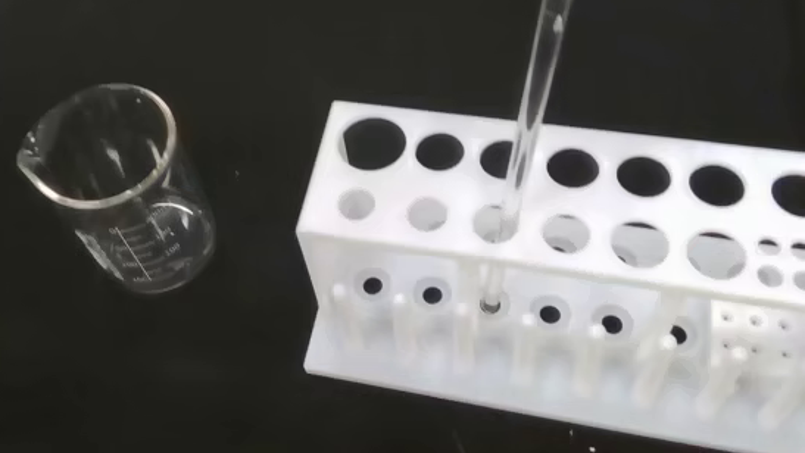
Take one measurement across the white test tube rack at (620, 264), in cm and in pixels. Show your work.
Actual size ≈ 13.1 cm
Edge pixels: (543, 414), (575, 128)
Size in the image = sqrt((575 - 543)^2 + (414 - 128)^2) = 288 px
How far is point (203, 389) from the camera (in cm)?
43.7
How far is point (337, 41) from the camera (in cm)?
55.7
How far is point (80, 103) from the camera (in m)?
0.430
